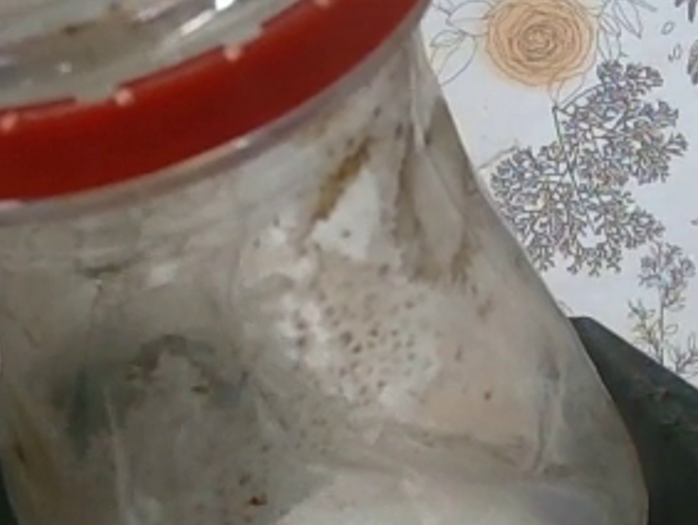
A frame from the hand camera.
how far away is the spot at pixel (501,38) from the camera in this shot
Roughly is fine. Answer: Depth: 14in.
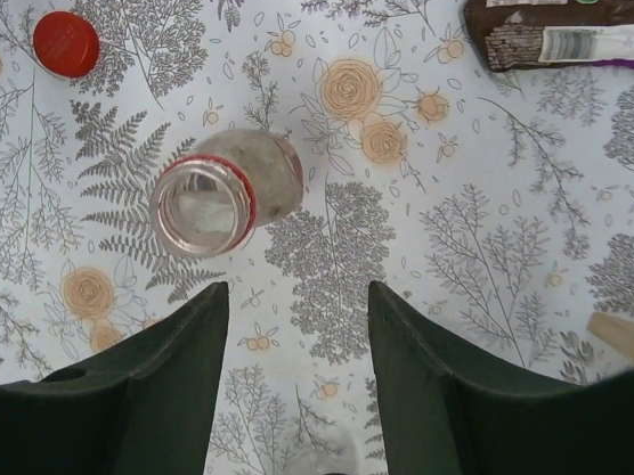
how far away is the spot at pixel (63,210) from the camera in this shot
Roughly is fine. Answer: Depth: 12in.
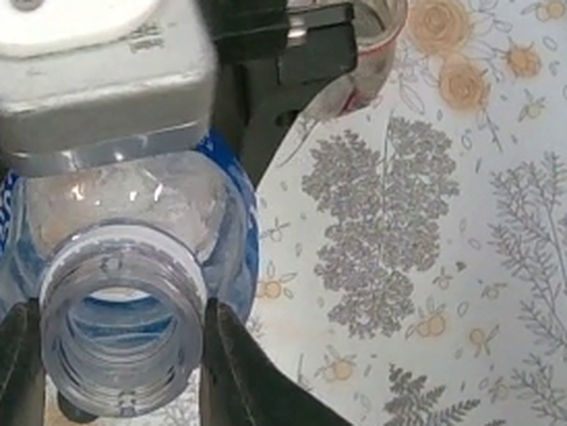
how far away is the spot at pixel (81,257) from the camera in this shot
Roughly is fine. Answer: Depth: 5in.
